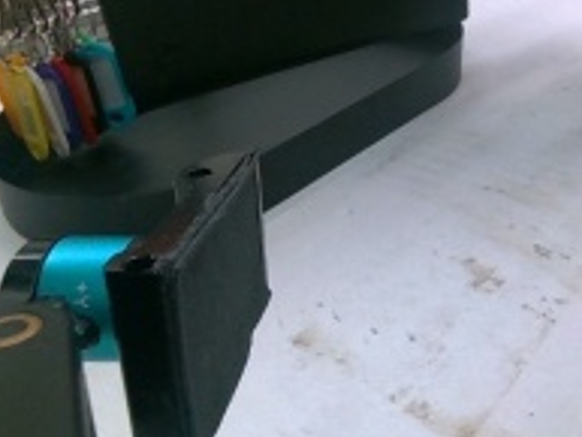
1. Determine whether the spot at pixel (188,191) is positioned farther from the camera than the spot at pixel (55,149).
No
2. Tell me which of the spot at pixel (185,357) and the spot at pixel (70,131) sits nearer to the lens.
The spot at pixel (185,357)
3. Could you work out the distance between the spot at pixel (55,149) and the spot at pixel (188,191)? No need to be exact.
11 in
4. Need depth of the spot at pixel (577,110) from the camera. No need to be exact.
14 in
